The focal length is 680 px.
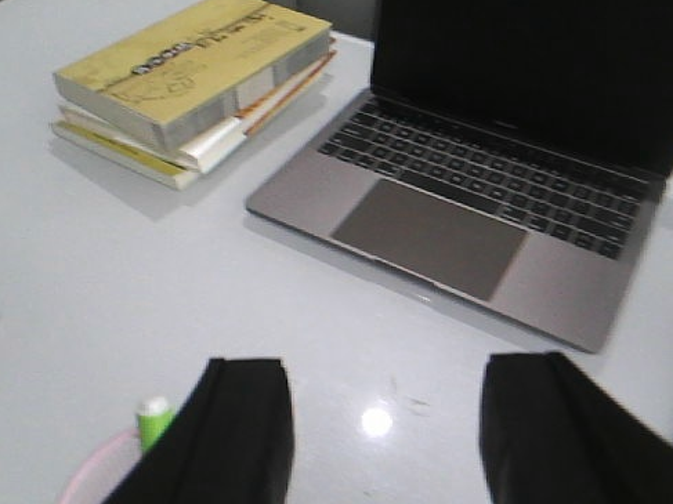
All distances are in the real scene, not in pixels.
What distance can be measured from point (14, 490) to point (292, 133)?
1.224 feet

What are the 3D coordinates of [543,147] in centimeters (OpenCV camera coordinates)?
(19.0, -9.6, 61.4)

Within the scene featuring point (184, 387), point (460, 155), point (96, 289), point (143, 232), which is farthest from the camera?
point (460, 155)

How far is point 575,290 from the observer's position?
1.633ft

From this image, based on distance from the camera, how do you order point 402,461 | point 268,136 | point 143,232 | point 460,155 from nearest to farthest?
point 402,461 < point 143,232 < point 460,155 < point 268,136

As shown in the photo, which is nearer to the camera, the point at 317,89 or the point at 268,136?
the point at 268,136

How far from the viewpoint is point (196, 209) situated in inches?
22.66

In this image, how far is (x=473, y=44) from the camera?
1.992ft

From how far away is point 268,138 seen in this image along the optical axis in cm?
64.3

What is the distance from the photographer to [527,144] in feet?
2.022

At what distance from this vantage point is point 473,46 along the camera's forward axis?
0.608 metres

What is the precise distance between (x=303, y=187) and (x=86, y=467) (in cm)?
31.2

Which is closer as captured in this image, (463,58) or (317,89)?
(463,58)

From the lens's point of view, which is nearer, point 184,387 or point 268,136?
point 184,387

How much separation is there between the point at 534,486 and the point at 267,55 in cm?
57.4

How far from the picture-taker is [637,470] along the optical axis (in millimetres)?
80

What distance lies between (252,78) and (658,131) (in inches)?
13.86

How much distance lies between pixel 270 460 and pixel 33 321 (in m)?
0.454

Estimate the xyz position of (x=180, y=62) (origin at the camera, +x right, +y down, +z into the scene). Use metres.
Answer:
(-0.139, -0.169, 0.611)

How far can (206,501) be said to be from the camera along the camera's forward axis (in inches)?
3.21

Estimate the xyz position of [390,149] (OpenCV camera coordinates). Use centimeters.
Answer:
(4.9, -9.3, 61.3)

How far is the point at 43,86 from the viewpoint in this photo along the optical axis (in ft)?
2.315

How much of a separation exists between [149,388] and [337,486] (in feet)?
0.462
